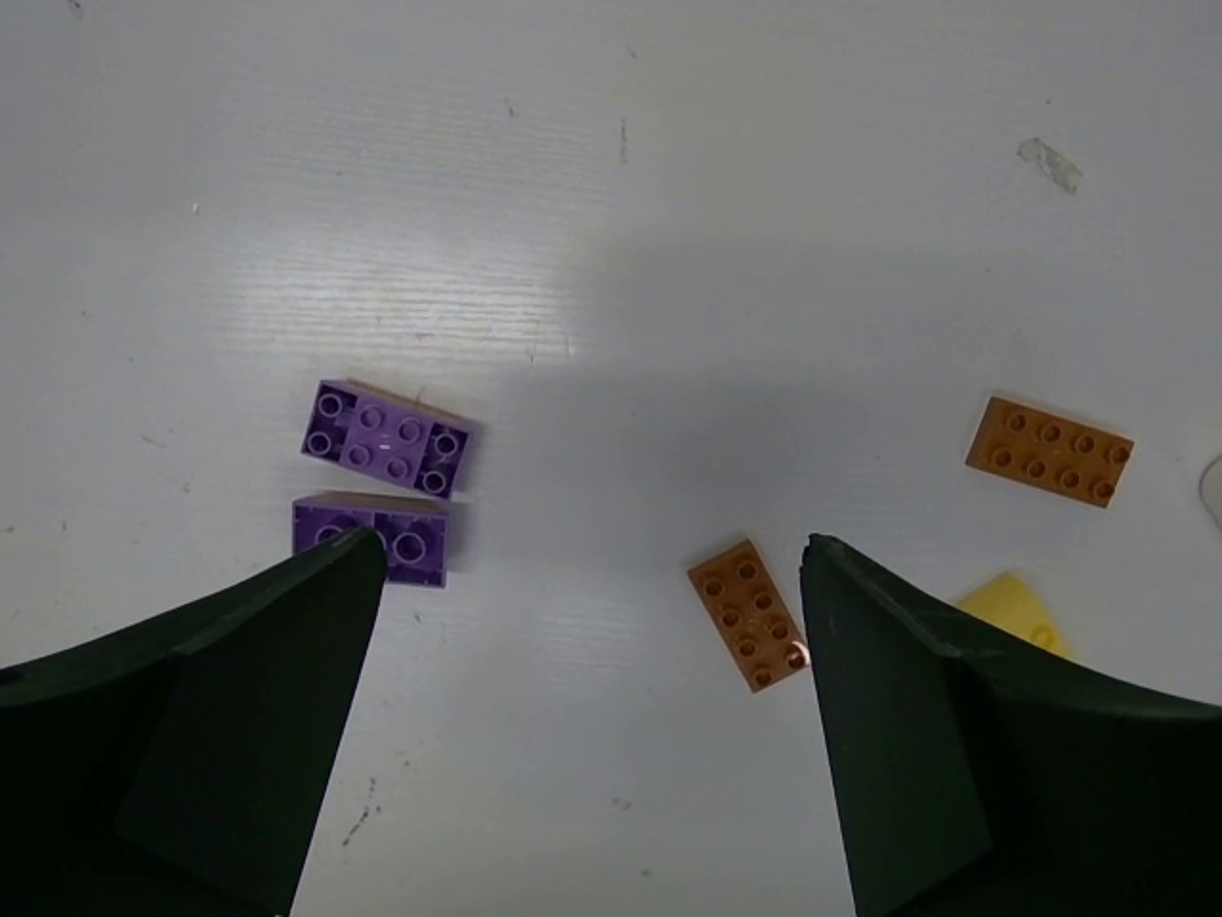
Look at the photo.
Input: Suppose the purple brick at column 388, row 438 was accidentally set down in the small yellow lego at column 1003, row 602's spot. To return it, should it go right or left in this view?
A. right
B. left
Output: B.
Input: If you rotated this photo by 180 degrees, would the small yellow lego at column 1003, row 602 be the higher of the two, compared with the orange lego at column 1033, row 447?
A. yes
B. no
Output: A.
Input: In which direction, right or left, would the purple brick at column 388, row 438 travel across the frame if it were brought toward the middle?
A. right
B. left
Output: A.
